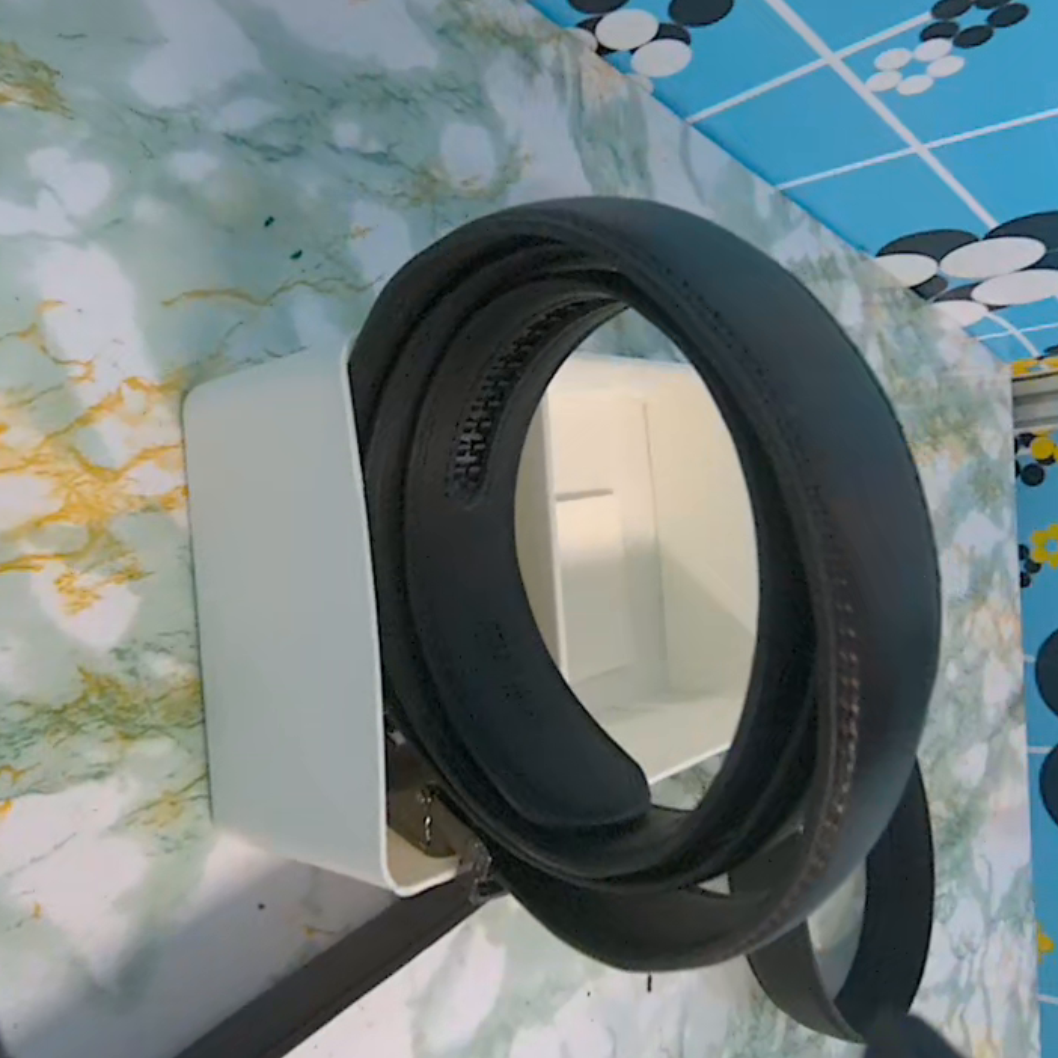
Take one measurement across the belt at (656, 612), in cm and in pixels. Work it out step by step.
True size ≈ 14.0 cm
Edges: (620, 199), (687, 966)
Apparent size = √((687 - 620)² + (966 - 199)²) = 770 px
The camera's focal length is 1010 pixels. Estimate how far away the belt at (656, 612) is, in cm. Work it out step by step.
Depth = focal length × true size / apparent size = 1010 × 14.0 / 770 = 18.4 cm
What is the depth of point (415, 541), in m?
0.237
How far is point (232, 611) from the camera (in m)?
0.257
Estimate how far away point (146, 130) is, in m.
0.275
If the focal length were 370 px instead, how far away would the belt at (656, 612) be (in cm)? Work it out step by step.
Depth = focal length × true size / apparent size = 370 × 14.0 / 770 = 6.7 cm
